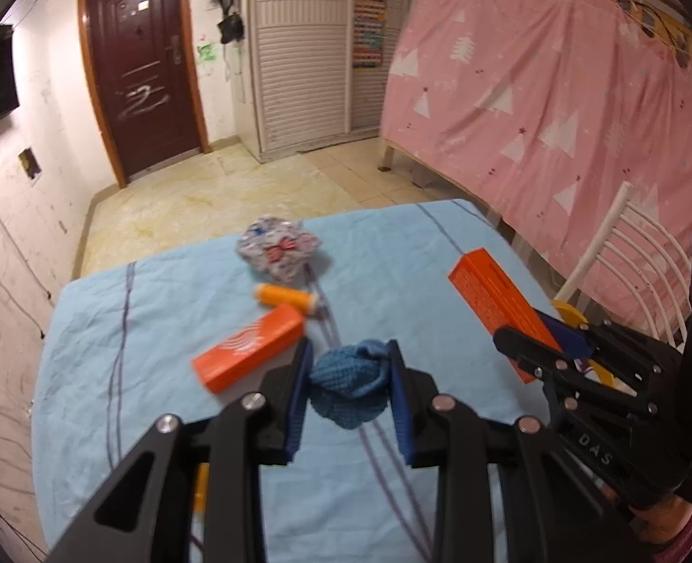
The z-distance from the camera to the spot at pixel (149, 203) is 1.675 m.
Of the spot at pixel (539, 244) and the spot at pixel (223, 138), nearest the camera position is the spot at pixel (539, 244).
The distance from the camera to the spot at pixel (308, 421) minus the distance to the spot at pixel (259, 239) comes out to -0.078 m.
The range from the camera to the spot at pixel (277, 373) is 0.095 m.
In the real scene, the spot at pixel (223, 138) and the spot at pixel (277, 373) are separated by 2.696 m, point to point.
